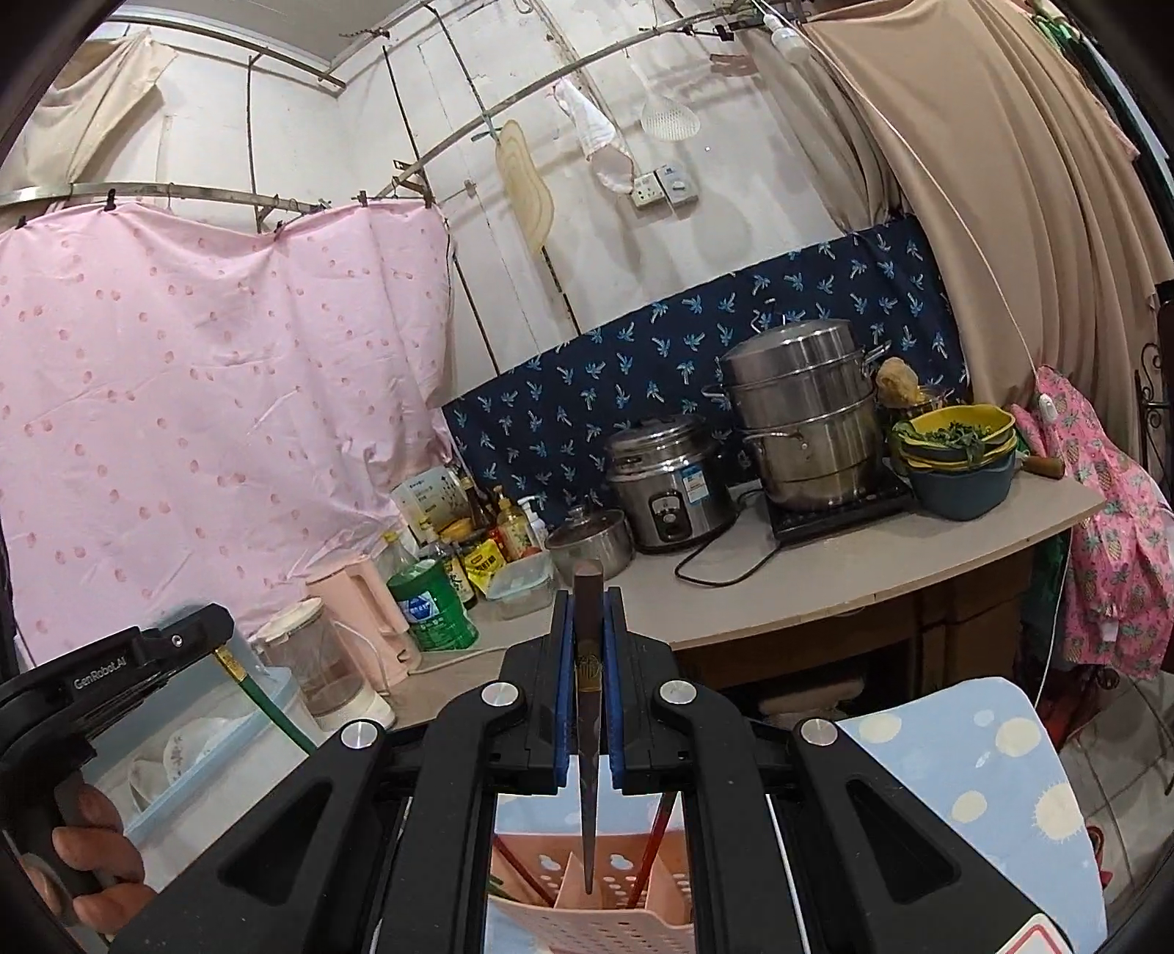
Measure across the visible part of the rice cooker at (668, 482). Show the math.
True size ≈ 22.4 cm
Edges: (617, 496), (719, 469)
Size in pixels = sqrt((719 - 617)^2 + (496 - 469)^2) = 106 px
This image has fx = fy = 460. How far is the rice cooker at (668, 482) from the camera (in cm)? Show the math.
Distance = focal length * true size / size in pixels = 460 * 22.4 / 106 = 97.2 cm
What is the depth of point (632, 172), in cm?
85.2
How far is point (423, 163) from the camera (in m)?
1.013
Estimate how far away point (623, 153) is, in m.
0.812
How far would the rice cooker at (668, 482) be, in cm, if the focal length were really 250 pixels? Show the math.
Distance = focal length * true size / size in pixels = 250 * 22.4 / 106 = 52.8 cm
